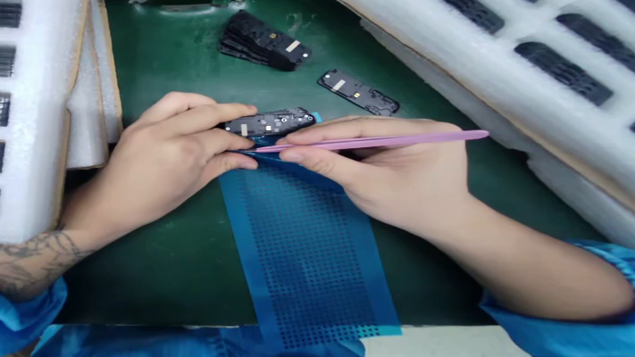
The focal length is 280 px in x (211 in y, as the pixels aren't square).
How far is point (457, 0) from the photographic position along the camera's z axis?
0.21m

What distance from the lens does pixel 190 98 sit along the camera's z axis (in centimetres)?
17.6

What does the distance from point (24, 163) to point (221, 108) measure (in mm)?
128

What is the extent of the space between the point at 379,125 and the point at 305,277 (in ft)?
0.57

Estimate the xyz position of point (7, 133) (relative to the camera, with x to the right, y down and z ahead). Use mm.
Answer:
(-147, -27, 92)

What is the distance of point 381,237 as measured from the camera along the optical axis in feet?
0.92

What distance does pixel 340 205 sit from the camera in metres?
0.27

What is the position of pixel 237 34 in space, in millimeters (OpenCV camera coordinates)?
(-54, -145, 197)

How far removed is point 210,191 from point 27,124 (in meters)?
0.15

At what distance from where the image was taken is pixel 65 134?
0.12 meters

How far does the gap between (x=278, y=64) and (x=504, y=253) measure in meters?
0.22

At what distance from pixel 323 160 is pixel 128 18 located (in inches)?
8.34

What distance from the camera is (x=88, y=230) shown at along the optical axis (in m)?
0.14

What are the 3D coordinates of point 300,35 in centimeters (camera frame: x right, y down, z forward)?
(-1.0, -15.5, 22.9)

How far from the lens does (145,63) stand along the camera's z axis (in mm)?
183

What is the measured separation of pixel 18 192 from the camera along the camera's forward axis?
10.0 centimetres

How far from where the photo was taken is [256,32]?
0.20 metres

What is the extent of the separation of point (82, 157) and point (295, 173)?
16.5 centimetres
